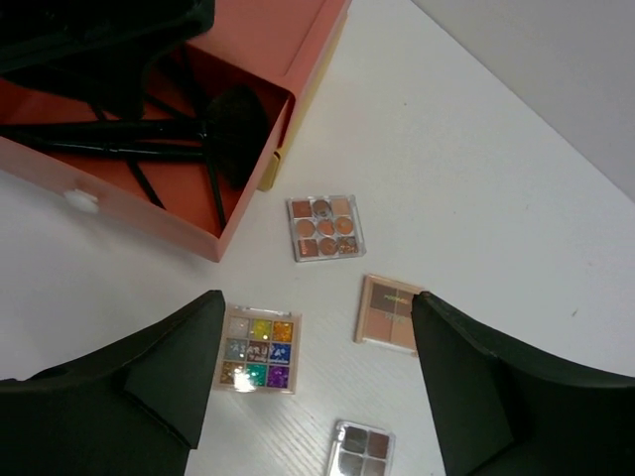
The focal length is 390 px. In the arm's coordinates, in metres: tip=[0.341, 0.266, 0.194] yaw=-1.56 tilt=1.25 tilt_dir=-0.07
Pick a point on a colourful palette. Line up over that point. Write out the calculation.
Colourful palette: at (261, 339)
Spot straight below the gripper: (262, 356)
Gap right in the picture ~ -0.002 m
Gap up in the picture ~ 0.014 m
Picture right, in the arm's axes = (cos(yaw), sin(yaw)) = (cos(-1.56), sin(-1.56)) = (0.011, -1.000)
Picture up, in the arm's axes = (-sin(yaw), cos(yaw)) = (1.000, 0.011)
Move = gap right * picture right + gap up * picture up = -0.002 * (0.011, -1.000) + 0.014 * (1.000, 0.011) = (0.014, 0.002) m
New position = tip + move = (0.341, 0.266) + (0.014, 0.002) = (0.355, 0.268) m
Length of the move = sqrt(0.014**2 + 0.002**2) = 0.014 m
Lined up already (within 0.02 m)? 0.014 < 0.02, so yes
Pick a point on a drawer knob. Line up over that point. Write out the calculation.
Drawer knob: at (77, 198)
Spot straight below the gripper: (262, 356)
Gap right in the picture ~ -0.129 m
Gap up in the picture ~ 0.079 m
Picture right, in the arm's axes = (cos(yaw), sin(yaw)) = (cos(-1.56), sin(-1.56)) = (0.011, -1.000)
Picture up, in the arm's axes = (-sin(yaw), cos(yaw)) = (1.000, 0.011)
Move = gap right * picture right + gap up * picture up = -0.129 * (0.011, -1.000) + 0.079 * (1.000, 0.011) = (0.078, 0.130) m
New position = tip + move = (0.341, 0.266) + (0.078, 0.130) = (0.419, 0.396) m
Length of the move = sqrt(0.078**2 + 0.130**2) = 0.152 m
Lined up already (within 0.02 m)? 0.152 >= 0.02, so no
